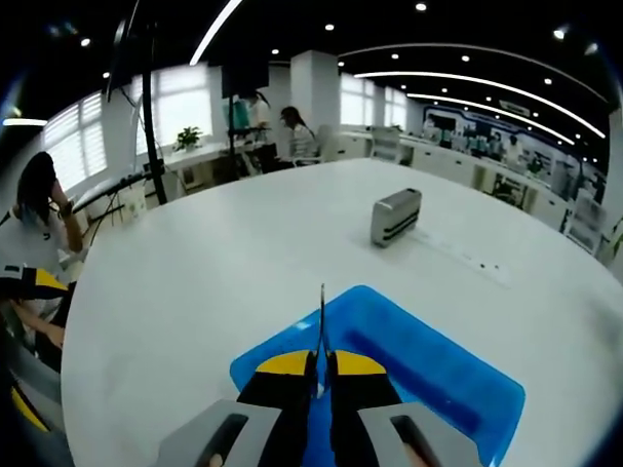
The depth of the spot at pixel <441, 94> exceeds that of the spot at pixel <389, 187> by 143.1 inches.
The depth of the spot at pixel <182, 245> exceeds that of the spot at pixel <460, 351> by 8.7 inches.
The depth of the spot at pixel <410, 179> exceeds that of the spot at pixel <288, 314> by 18.8 inches.
From where the picture was taken, the spot at pixel <296, 301> is about 8.7 inches away.
Measured in 3D, the distance from the spot at pixel <410, 179> to the spot at pixel <441, 94> is 234.8 inches.
